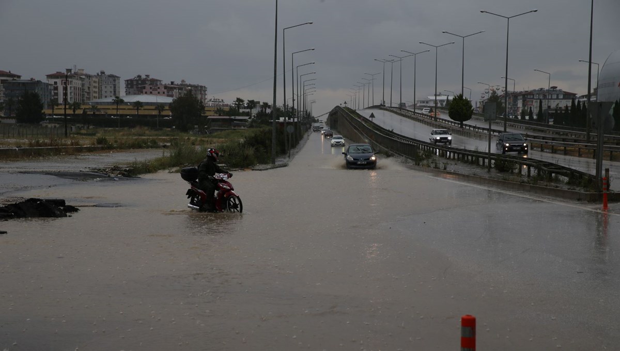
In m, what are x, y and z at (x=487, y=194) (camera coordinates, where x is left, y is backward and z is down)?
(-5.55, -22.55, 0.60)

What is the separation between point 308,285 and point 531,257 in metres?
3.98

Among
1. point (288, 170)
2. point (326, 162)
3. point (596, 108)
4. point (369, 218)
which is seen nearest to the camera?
point (369, 218)

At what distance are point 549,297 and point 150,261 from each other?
5607mm

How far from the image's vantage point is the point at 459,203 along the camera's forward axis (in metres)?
19.9

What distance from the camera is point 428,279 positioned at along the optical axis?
30.7ft

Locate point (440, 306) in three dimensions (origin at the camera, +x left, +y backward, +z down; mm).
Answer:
(-1423, -7859, 1429)

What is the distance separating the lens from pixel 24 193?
2227 cm

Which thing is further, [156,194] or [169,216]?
[156,194]

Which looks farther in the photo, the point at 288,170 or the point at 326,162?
the point at 326,162

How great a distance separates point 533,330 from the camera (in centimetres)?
694

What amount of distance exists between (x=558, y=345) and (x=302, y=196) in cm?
1587

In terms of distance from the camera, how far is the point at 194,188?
17.4 m

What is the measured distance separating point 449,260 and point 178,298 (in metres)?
4.38

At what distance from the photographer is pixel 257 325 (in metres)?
7.12

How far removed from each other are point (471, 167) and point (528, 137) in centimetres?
3640

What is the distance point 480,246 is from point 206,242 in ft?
15.3

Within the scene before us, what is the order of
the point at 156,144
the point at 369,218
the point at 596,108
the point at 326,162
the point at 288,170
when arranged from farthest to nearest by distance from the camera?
the point at 156,144 → the point at 326,162 → the point at 288,170 → the point at 596,108 → the point at 369,218

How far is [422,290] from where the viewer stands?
8688mm

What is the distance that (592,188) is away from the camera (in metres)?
21.8

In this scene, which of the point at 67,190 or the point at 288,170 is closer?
the point at 67,190

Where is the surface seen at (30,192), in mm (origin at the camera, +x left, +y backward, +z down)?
(8696, -22484, 538)

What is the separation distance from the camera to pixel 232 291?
8.62m
